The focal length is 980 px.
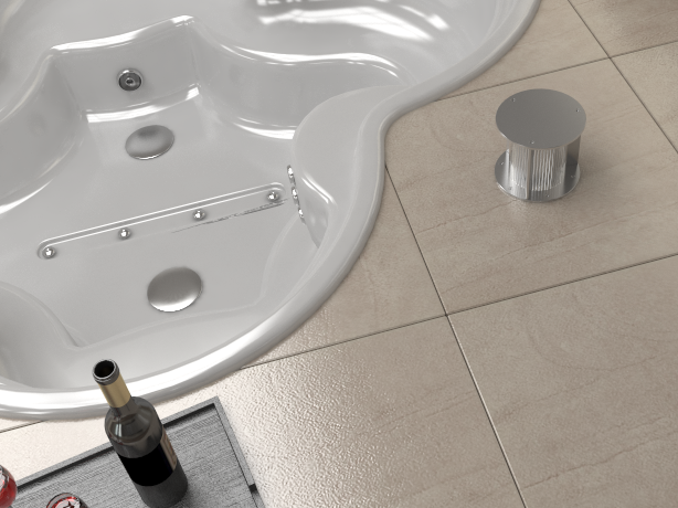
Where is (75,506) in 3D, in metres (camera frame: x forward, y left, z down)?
(1.26, 0.34, 0.33)

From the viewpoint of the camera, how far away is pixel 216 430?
1.47 metres

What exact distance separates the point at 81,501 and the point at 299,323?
1.56 ft

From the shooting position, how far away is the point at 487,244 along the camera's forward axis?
166 cm

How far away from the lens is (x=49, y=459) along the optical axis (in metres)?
1.48

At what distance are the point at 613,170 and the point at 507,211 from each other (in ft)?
0.69

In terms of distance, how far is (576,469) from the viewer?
54.4 inches

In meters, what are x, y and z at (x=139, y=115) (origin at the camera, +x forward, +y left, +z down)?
(2.96, 0.61, -0.42)

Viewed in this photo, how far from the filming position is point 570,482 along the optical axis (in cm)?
137

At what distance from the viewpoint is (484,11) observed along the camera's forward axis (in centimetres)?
242

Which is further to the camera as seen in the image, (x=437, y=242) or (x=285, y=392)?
(x=437, y=242)

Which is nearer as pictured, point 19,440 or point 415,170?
point 19,440

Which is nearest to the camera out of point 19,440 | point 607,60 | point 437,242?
point 19,440

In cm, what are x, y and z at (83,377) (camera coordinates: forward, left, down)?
(206, 54, 26)

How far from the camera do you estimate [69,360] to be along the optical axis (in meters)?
2.09

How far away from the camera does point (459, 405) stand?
1.47 m

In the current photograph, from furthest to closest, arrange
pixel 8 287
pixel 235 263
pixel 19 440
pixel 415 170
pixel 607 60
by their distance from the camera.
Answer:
pixel 235 263, pixel 8 287, pixel 607 60, pixel 415 170, pixel 19 440

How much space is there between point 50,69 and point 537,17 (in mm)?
1465

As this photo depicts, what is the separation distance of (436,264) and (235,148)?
1.31m

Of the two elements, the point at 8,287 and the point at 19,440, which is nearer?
the point at 19,440

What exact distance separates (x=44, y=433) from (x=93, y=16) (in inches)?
68.4

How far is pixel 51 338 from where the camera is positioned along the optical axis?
213cm

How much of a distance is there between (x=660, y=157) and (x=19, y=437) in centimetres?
118
